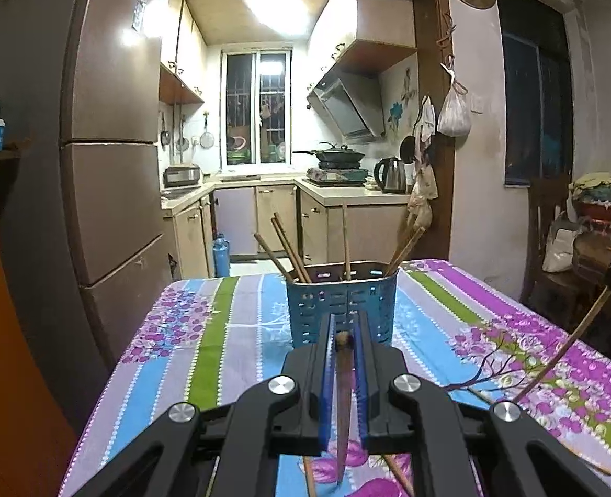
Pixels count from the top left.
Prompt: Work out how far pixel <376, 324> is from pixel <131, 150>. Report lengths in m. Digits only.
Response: 0.89

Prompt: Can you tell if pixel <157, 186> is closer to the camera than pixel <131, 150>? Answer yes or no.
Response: No

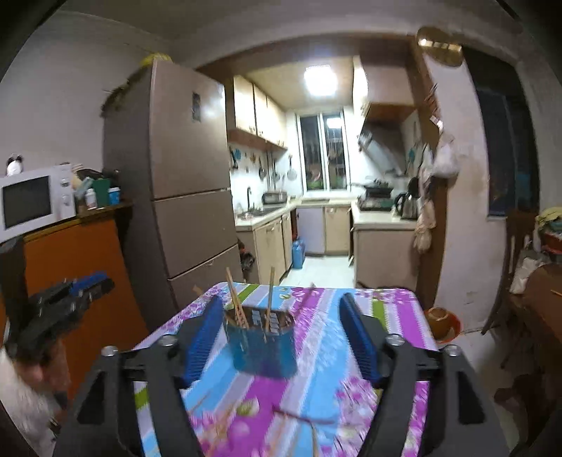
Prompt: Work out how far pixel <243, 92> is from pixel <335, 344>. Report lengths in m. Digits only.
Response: 2.24

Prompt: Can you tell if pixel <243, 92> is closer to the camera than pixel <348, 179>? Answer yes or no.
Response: Yes

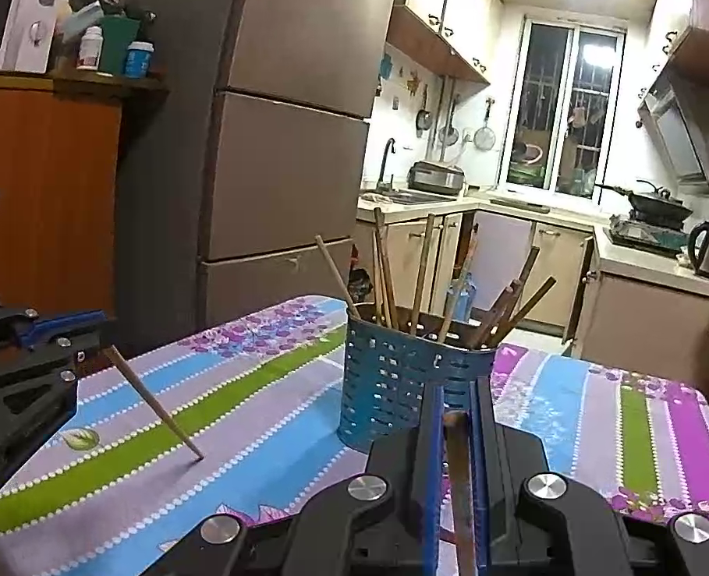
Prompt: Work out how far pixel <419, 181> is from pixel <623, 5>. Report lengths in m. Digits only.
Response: 1.90

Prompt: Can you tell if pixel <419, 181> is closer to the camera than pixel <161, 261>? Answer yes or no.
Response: No

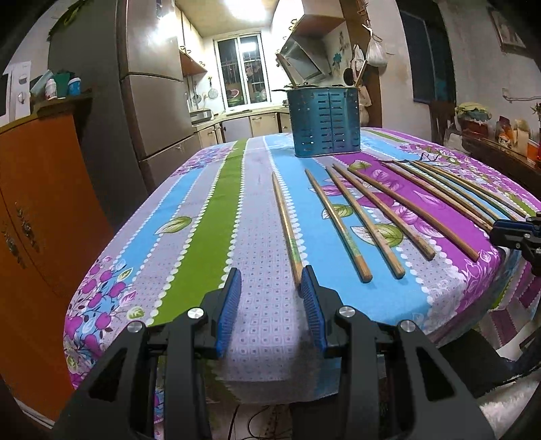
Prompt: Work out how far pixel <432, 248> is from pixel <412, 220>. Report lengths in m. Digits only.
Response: 0.05

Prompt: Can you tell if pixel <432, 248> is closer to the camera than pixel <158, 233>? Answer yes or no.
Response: Yes

